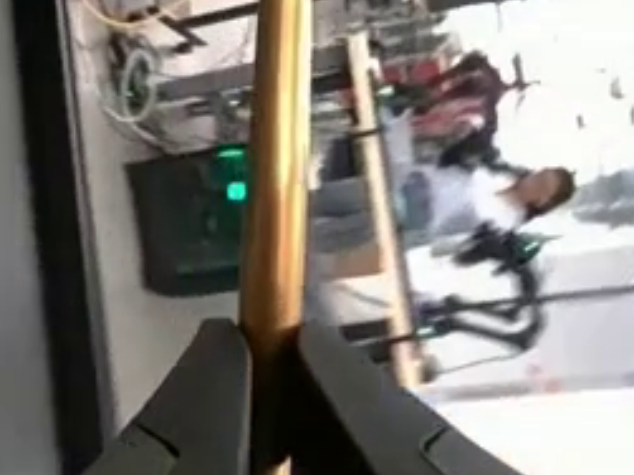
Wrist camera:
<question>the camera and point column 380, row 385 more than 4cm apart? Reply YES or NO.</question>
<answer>YES</answer>
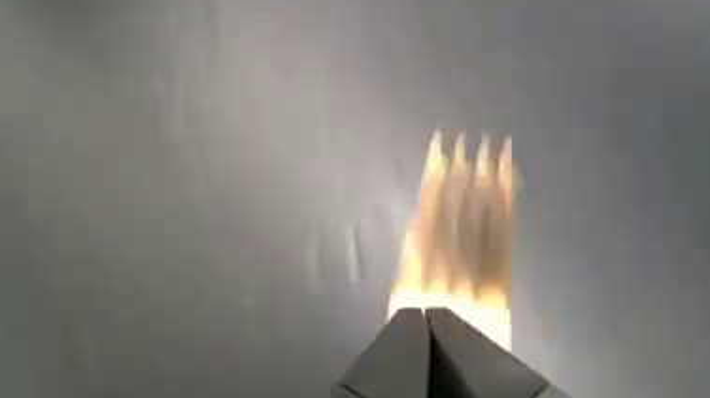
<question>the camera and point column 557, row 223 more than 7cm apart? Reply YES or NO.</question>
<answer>YES</answer>
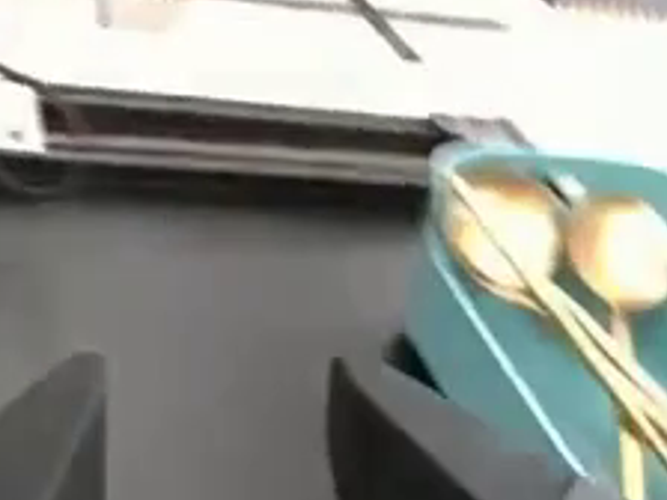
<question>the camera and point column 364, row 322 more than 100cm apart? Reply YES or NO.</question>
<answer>NO</answer>
